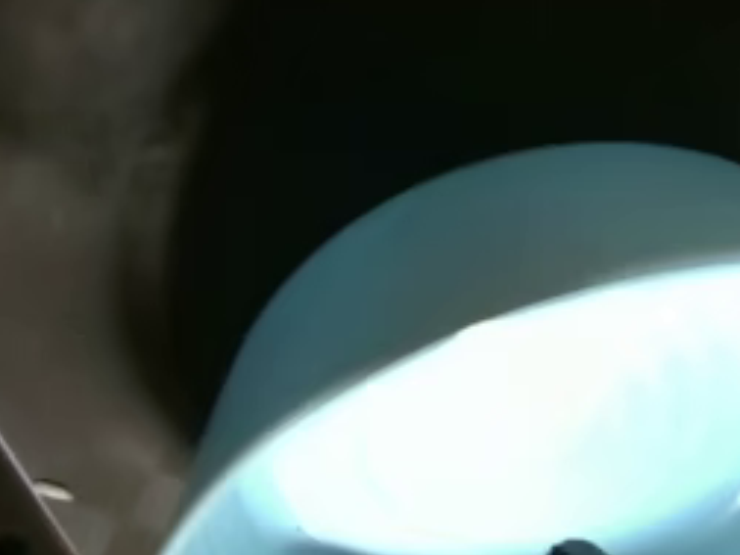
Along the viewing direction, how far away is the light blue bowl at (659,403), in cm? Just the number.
15.4
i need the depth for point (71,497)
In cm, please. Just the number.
15.3
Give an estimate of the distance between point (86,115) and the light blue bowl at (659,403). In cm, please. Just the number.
9.7
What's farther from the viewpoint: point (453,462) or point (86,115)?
point (453,462)
